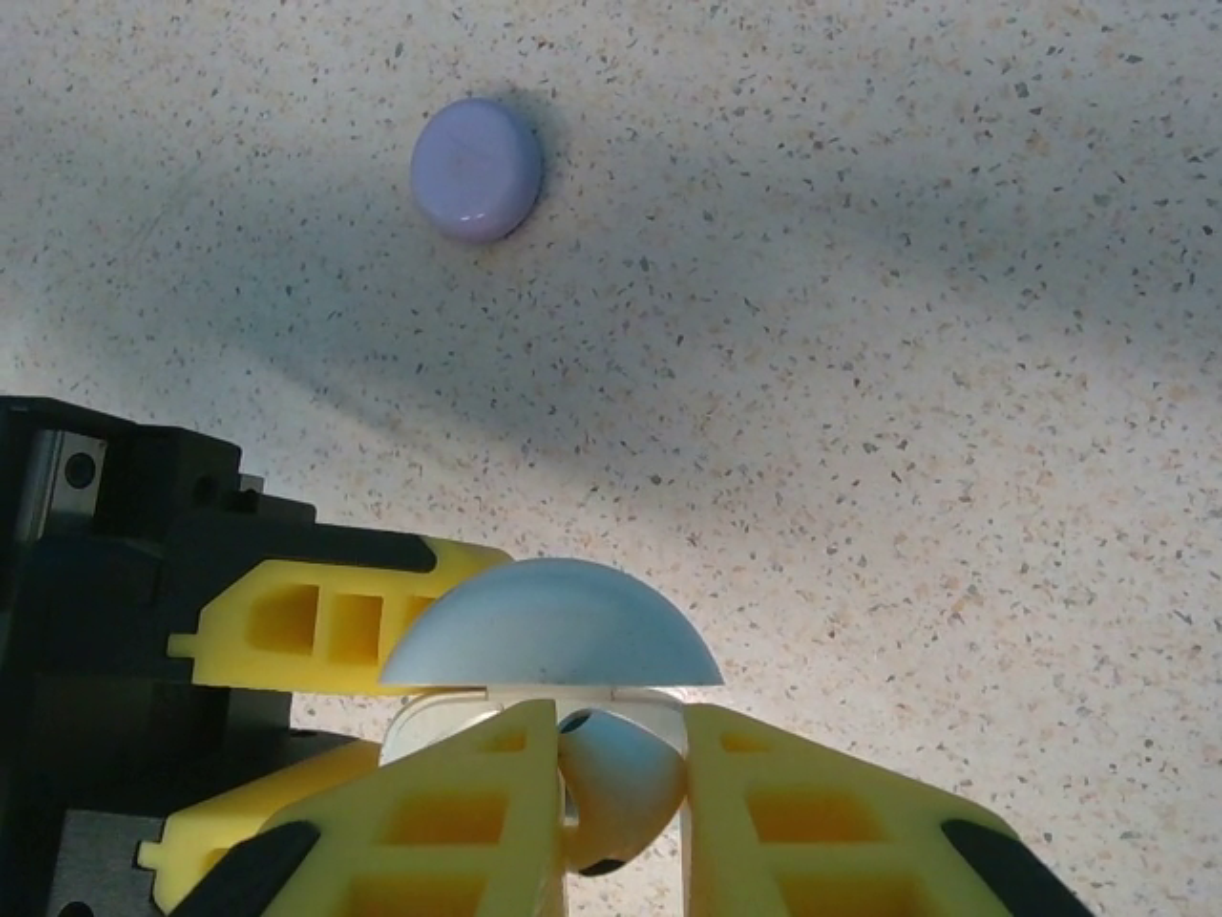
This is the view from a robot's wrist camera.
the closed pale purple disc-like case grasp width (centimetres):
4.8
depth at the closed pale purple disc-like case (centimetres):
25.8
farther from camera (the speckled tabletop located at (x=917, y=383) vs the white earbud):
speckled tabletop
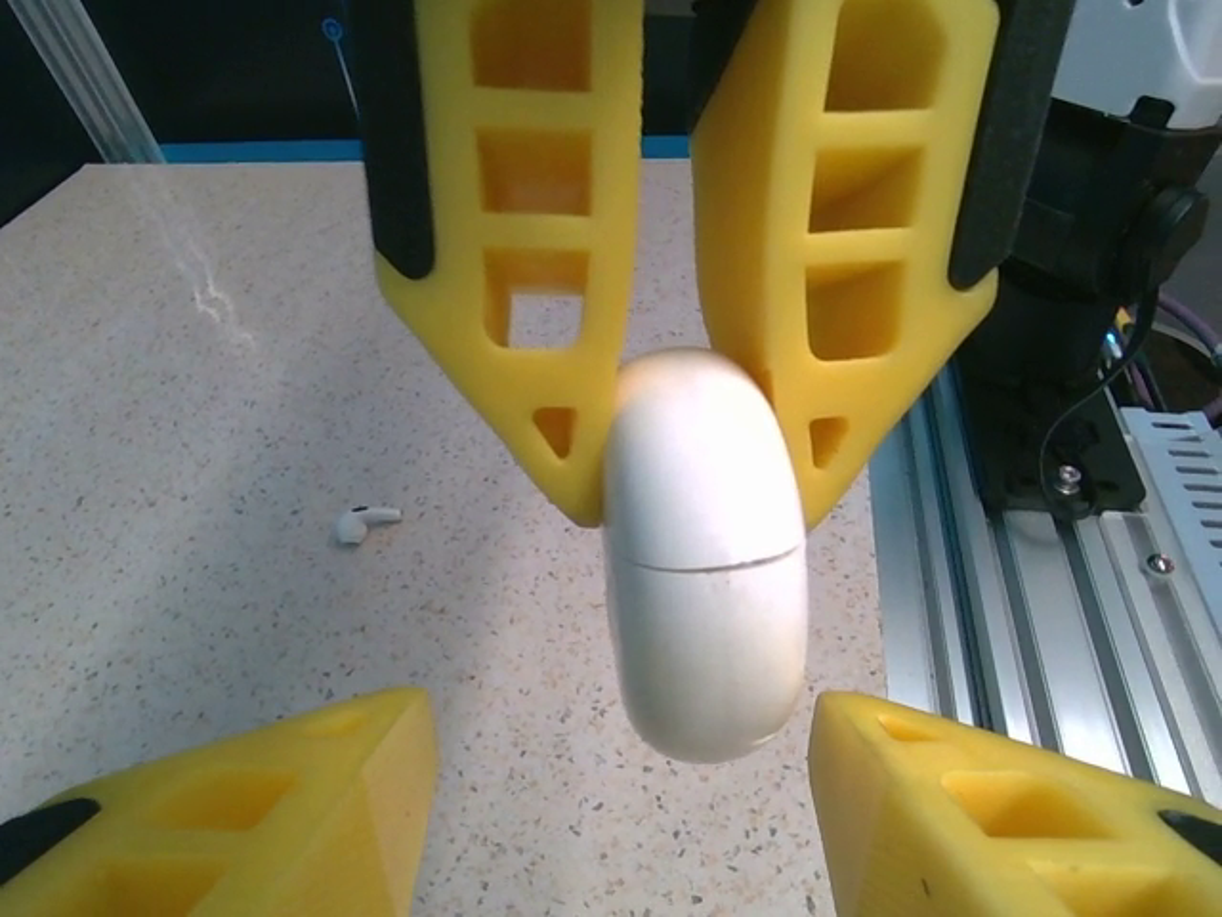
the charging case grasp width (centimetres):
2.0
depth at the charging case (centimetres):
6.9
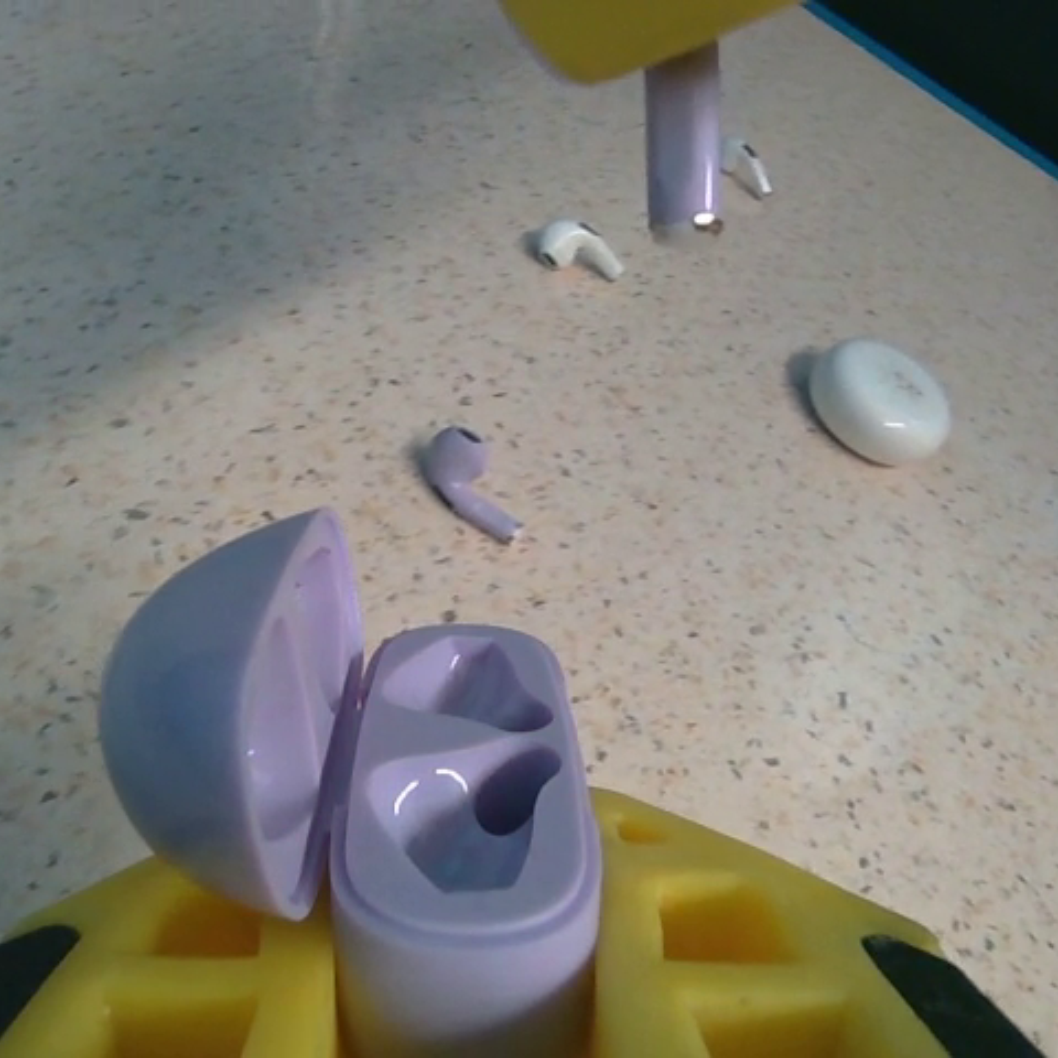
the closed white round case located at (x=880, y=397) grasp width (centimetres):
4.9
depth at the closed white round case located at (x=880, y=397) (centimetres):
28.1
